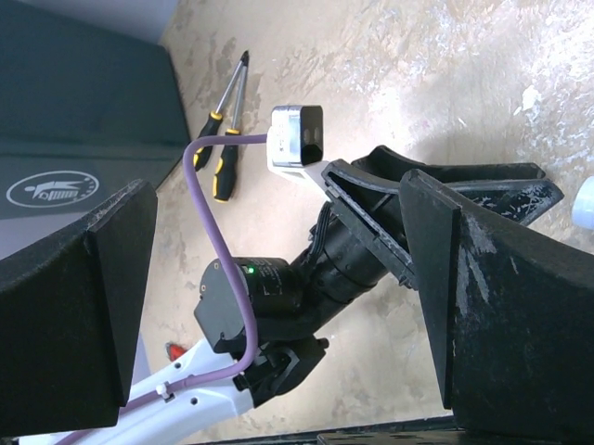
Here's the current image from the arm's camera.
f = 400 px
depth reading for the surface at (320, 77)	47.4 cm
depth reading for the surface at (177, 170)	69.6 cm
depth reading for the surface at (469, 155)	34.1 cm
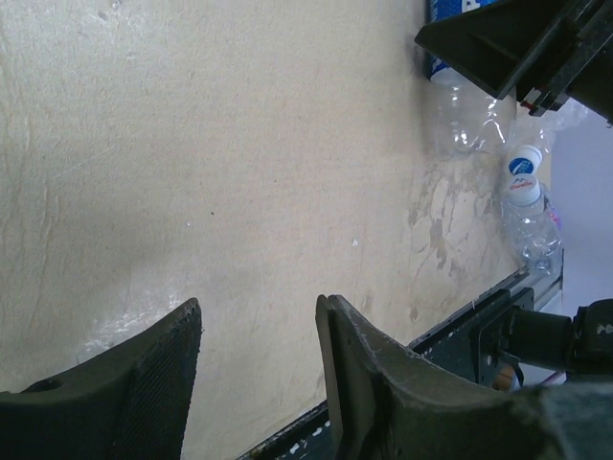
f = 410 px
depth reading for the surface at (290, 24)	22.5 cm
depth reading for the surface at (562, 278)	72.4 cm
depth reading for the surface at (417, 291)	35.1 cm
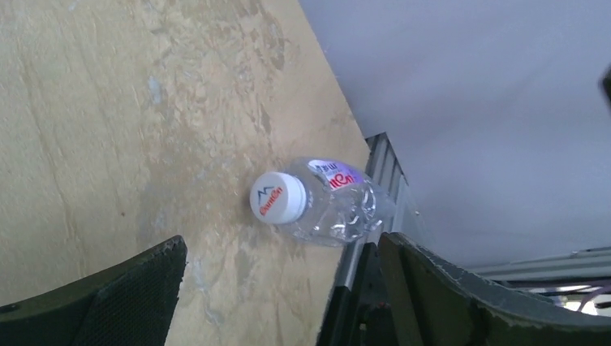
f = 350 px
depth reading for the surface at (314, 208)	22.6 cm
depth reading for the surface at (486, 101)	43.4 cm
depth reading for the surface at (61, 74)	15.0 cm
